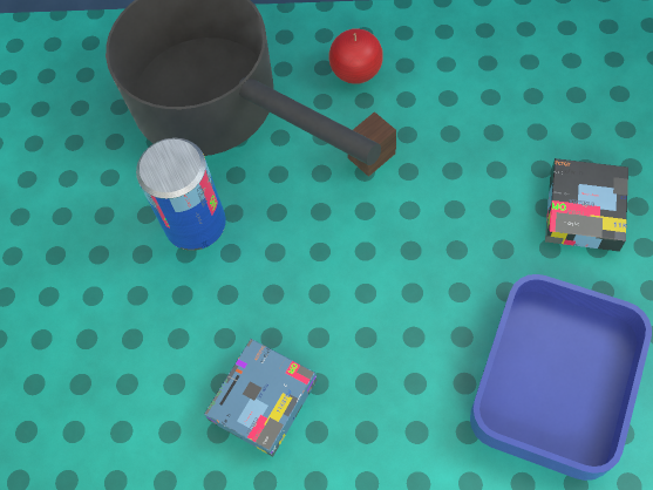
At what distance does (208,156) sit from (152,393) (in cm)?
27.0

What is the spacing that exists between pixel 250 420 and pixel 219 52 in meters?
0.446

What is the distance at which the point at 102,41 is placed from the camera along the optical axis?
3.358 ft

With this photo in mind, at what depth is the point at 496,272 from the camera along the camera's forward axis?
86.4cm

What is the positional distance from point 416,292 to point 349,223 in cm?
10.4

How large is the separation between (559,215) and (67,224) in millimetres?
516

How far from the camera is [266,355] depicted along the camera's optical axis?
2.666 ft

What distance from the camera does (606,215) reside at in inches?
33.65

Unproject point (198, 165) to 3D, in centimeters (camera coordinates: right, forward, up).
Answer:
(-11.9, 79.6, 7.4)

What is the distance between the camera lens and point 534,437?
0.788 metres

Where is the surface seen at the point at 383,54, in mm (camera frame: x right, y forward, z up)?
(66, 989, 220)

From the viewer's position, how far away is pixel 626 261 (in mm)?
860

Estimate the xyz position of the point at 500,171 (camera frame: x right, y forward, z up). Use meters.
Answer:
(0.185, 0.913, 0.078)

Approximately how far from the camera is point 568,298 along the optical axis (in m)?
0.834

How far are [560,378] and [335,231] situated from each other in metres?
0.267

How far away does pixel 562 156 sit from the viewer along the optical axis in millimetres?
917

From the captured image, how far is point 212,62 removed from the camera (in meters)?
0.994

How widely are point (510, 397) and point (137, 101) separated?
1.542 feet
